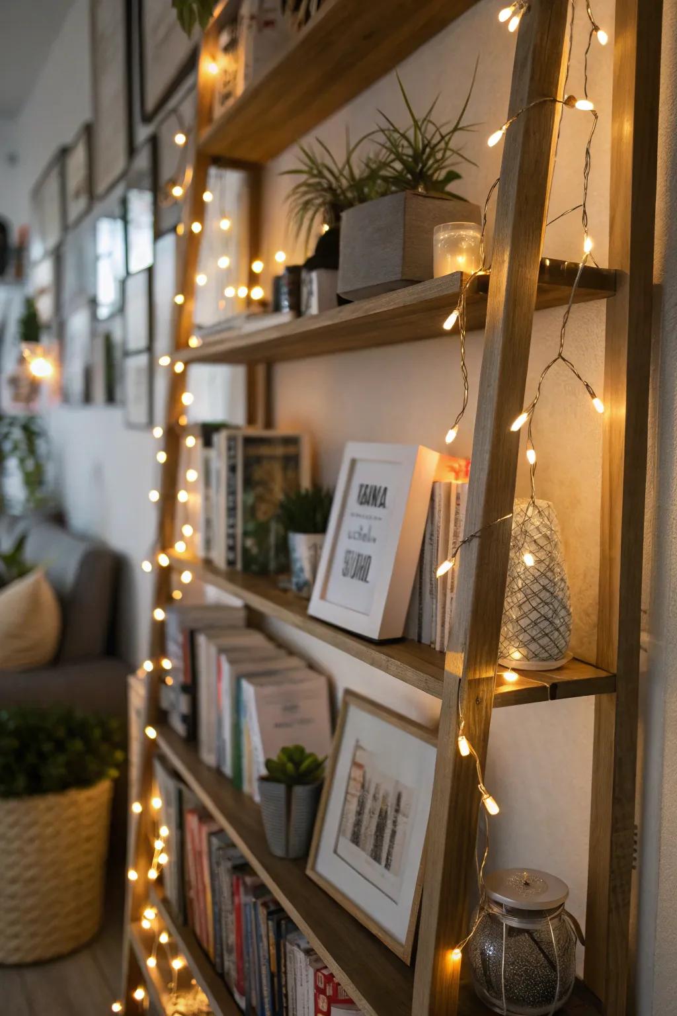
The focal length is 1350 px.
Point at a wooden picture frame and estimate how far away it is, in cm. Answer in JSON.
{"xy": [385, 835], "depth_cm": 167.6}
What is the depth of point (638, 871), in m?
1.456
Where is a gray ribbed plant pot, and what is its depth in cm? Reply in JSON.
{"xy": [288, 816], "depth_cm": 181.5}
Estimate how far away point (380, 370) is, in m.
1.960
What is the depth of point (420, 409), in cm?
185.5
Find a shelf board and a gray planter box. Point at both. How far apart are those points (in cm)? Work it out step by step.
Shelf board: pixel (390, 318), depth ≈ 158.9 cm
Gray planter box: pixel (393, 241), depth ≈ 154.0 cm
Gap across the image ≈ 8.1 cm
Depth gap = 158.9 - 154.0 = 4.9 cm
Total distance = sqrt(gap across the image^2 + depth gap^2) = sqrt(8.1^2 + 4.9^2) = 9.5 cm
